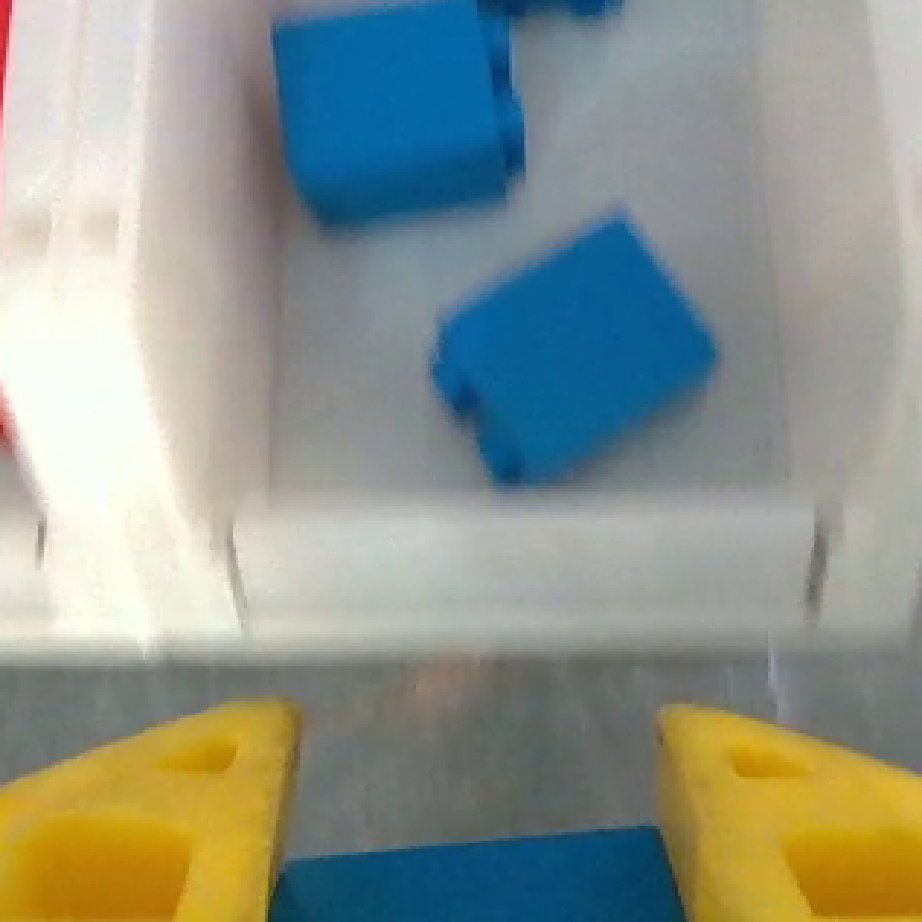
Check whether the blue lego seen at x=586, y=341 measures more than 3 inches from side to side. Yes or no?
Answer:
no
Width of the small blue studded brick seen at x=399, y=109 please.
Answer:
1.6 inches
